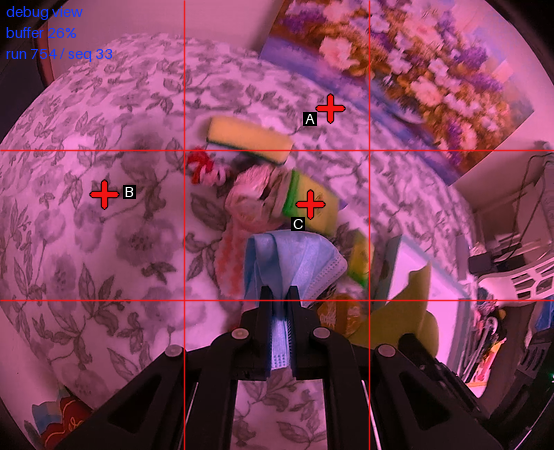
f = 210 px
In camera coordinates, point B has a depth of 186 mm.
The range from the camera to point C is 188 mm.
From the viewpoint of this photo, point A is 349 mm away.
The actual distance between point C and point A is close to 285 mm.
